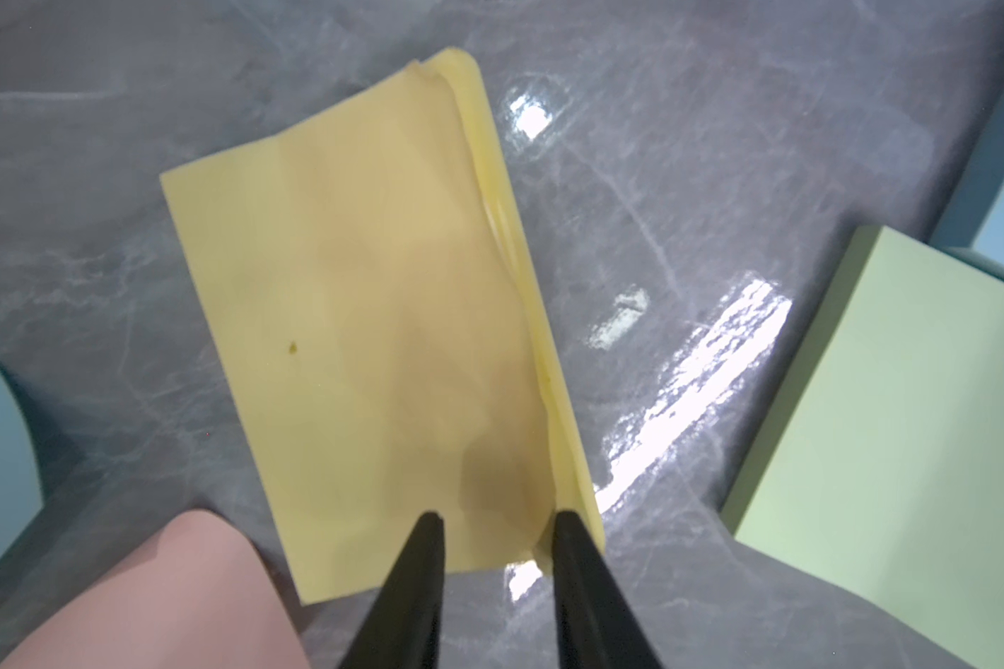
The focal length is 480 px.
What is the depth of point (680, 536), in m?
0.124
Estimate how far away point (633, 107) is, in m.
0.114
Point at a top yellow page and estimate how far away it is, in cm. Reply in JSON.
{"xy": [353, 239], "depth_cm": 11.3}
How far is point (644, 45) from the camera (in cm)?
11.3
